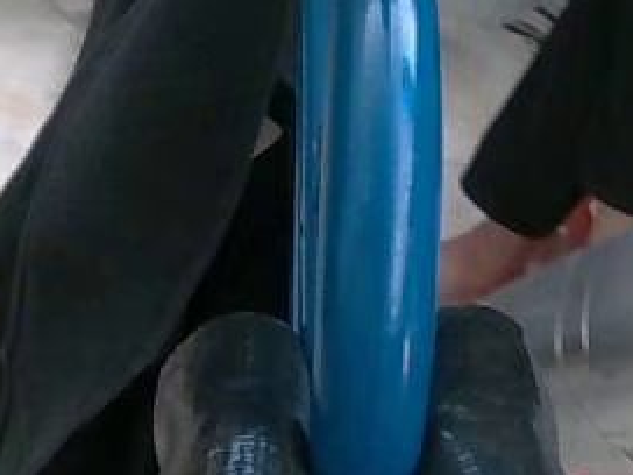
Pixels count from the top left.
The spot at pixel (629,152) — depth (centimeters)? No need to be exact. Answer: Around 76 cm.
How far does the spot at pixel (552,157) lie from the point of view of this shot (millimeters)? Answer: Around 837 mm.
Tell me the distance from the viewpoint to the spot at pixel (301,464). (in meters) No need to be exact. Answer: Around 0.07 m.
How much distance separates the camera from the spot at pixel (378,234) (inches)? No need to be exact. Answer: Around 3 in.
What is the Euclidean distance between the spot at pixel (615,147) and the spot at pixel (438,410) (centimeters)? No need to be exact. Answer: Around 74 cm.
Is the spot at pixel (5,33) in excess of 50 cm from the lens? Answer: Yes.
